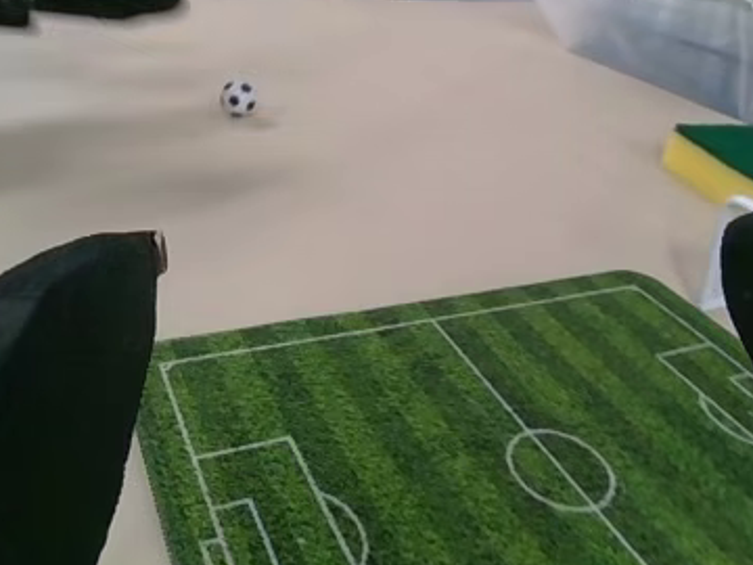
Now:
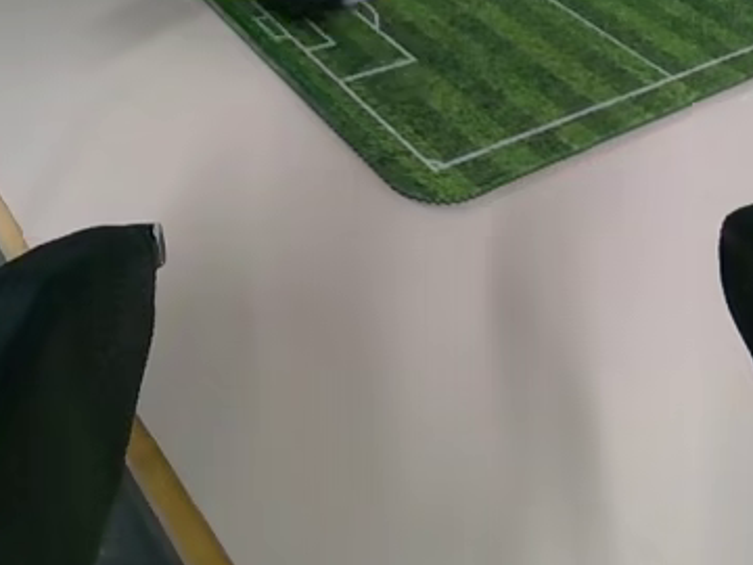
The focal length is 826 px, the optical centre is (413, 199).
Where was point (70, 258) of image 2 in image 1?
on the gripper
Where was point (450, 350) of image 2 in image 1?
out of view
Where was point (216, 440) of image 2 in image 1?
out of view
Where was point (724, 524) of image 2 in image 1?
out of view
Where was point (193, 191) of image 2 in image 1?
out of view
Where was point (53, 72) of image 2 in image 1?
out of view
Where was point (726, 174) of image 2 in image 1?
out of view
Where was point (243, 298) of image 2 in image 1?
out of view
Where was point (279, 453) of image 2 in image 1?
out of view
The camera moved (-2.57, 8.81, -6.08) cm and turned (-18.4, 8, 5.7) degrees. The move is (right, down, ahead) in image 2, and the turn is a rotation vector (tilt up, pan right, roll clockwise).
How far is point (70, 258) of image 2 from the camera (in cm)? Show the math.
In image 1: it moves with the camera, so can't triangulate
Estimated depth ≈ 8.0 cm
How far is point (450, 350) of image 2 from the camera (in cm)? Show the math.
In image 1: out of view, so can't triangulate
Estimated depth ≈ 18.6 cm
